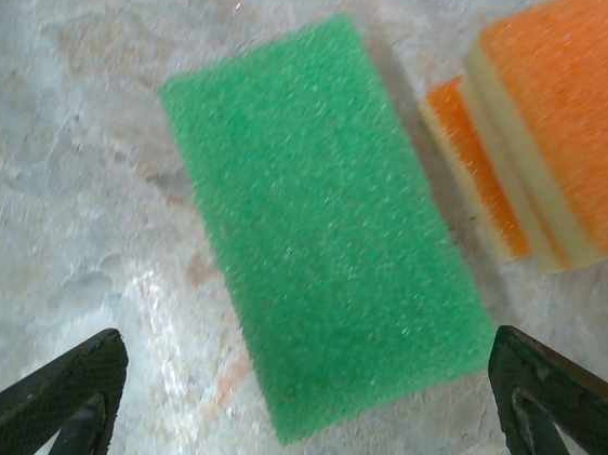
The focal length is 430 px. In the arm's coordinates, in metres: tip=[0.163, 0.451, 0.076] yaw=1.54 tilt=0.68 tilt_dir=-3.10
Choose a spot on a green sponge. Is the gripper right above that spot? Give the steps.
Green sponge: at (354, 293)
Where the gripper would land: (312, 339)
Offset right in the picture ≈ 0.012 m
Offset up in the picture ≈ 0.012 m
Picture right, in the arm's axes = (cos(yaw), sin(yaw)) = (cos(1.54), sin(1.54)) = (0.031, 1.000)
Picture up, in the arm's axes = (-sin(yaw), cos(yaw)) = (-1.000, 0.031)
Move = offset right * picture right + offset up * picture up = 0.012 * (0.031, 1.000) + 0.012 * (-1.000, 0.031) = (-0.012, 0.012) m
Target = tip + move = (0.163, 0.451) + (-0.012, 0.012) = (0.151, 0.463) m
Distance to move = sqrt((-0.012)^2 + 0.012^2) = 0.017 m
Lined up (within 0.02 m)? 0.017 < 0.02, so yes
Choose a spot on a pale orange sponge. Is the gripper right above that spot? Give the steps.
Pale orange sponge: at (553, 71)
Where the gripper would land: (312, 339)
Offset right in the picture ≈ 0.062 m
Offset up in the picture ≈ 0.067 m
Picture right, in the arm's axes = (cos(yaw), sin(yaw)) = (cos(1.54), sin(1.54)) = (0.031, 1.000)
Picture up, in the arm's axes = (-sin(yaw), cos(yaw)) = (-1.000, 0.031)
Move = offset right * picture right + offset up * picture up = 0.062 * (0.031, 1.000) + 0.067 * (-1.000, 0.031) = (-0.065, 0.064) m
Target = tip + move = (0.163, 0.451) + (-0.065, 0.064) = (0.098, 0.515) m
Distance to move = sqrt((-0.065)^2 + 0.064^2) = 0.091 m
Lined up (within 0.02 m)? 0.091 >= 0.02, so no
